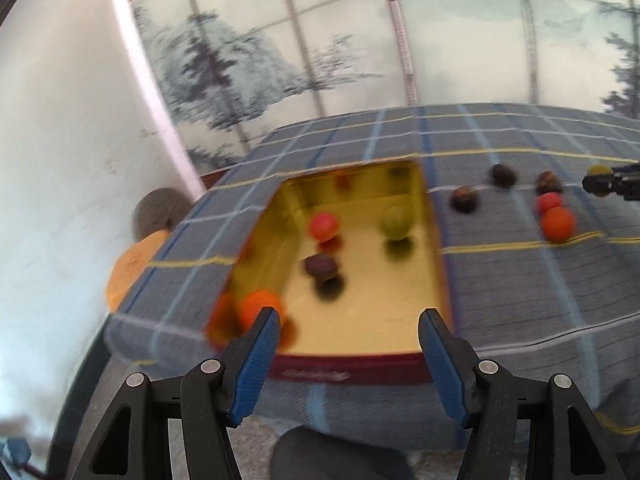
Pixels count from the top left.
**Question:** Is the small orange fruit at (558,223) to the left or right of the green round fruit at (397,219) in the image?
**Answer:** Right

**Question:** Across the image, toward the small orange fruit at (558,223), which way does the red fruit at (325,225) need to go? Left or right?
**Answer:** Right

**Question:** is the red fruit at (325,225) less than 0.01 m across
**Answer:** No

